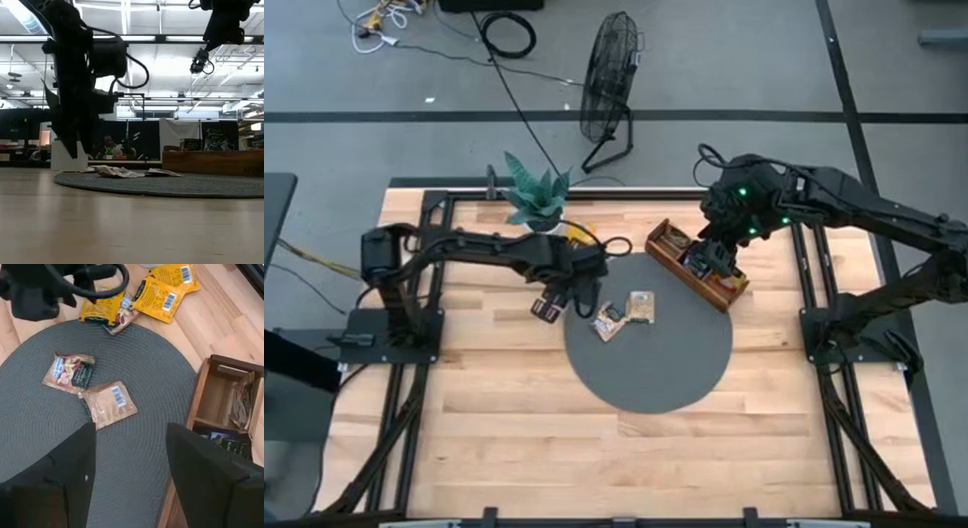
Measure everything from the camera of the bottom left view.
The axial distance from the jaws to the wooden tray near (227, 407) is 22.0 centimetres.
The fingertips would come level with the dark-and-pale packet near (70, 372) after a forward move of 29.4 centimetres.
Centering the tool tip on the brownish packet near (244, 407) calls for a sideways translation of 15.3 centimetres to the right.
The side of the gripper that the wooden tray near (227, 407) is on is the right.
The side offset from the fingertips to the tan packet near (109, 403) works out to 1.1 centimetres to the left.
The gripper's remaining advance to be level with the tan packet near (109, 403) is 24.7 centimetres.
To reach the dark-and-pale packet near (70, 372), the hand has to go left.
